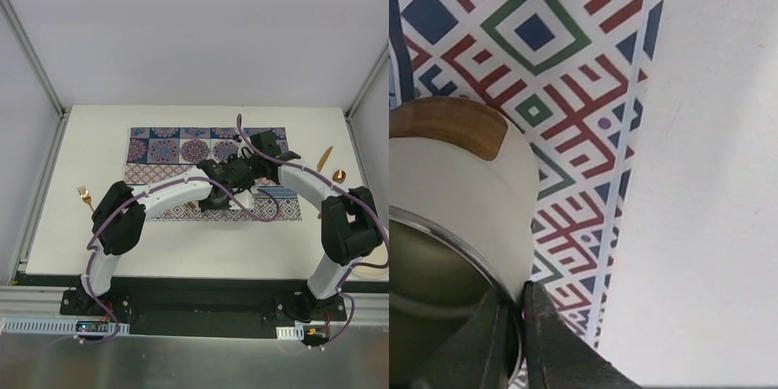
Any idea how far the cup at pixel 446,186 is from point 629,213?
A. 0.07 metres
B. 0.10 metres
B
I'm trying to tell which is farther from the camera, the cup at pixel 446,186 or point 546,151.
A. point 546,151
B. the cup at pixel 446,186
A
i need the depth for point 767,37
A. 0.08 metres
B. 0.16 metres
B
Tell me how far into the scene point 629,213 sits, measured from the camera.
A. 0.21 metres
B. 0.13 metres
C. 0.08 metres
A
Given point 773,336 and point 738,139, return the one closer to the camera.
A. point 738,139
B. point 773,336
A
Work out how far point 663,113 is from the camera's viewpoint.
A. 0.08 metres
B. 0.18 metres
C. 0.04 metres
B
